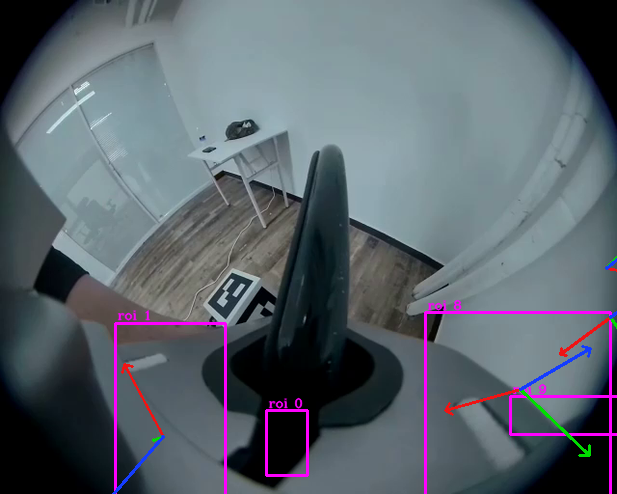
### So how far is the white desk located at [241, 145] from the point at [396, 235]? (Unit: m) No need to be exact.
1.39

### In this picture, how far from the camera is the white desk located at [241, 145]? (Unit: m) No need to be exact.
0.88

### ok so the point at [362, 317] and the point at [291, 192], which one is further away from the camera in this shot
point at [291, 192]

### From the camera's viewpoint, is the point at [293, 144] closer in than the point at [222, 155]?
nope

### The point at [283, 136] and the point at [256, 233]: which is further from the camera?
point at [256, 233]

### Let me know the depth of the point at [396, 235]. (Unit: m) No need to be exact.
1.09

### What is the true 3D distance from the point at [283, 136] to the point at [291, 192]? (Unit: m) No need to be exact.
0.59

